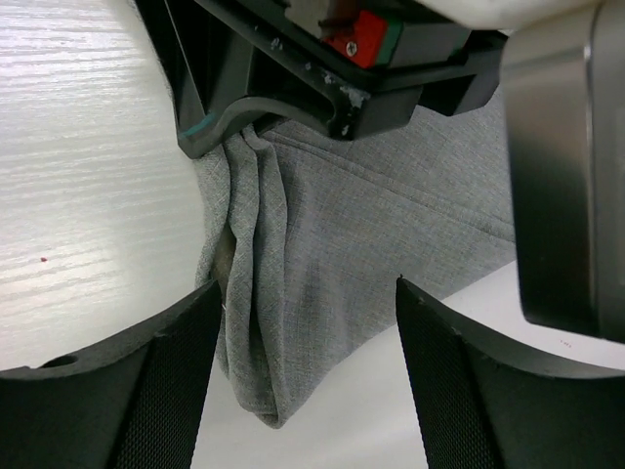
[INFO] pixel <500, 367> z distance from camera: 7 centimeters
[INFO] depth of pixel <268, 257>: 17 centimeters
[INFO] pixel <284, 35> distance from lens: 7 centimeters
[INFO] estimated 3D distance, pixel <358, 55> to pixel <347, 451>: 24 centimeters
